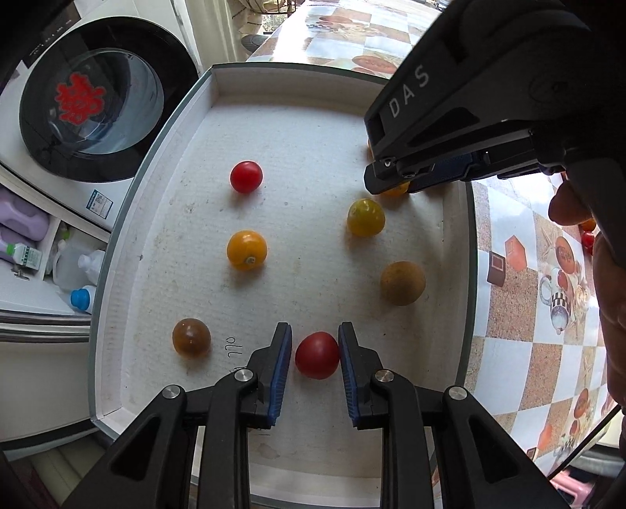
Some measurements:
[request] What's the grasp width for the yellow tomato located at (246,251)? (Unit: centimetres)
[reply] 2.1 centimetres
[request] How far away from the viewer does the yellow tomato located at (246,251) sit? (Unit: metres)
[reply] 0.120 metres
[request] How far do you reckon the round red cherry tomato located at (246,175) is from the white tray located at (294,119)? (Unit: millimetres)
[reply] 74 millimetres
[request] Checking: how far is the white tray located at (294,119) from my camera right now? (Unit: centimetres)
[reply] 16.4 centimetres
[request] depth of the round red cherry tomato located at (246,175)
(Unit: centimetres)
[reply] 13.2 centimetres
